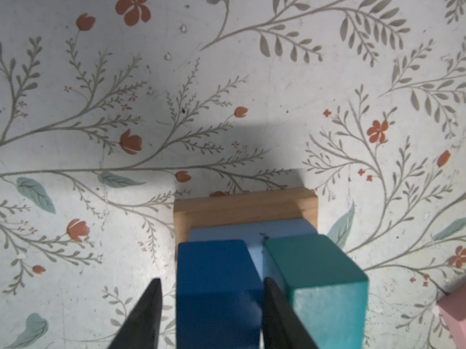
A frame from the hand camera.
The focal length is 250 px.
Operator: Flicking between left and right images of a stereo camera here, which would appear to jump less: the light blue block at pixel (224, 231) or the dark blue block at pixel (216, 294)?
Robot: the light blue block
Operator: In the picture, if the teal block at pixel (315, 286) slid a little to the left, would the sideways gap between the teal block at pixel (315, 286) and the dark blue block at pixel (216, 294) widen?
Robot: no
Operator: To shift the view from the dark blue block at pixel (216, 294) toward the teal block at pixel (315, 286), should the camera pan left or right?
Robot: right
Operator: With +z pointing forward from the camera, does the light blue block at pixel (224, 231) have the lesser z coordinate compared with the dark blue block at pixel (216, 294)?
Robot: no
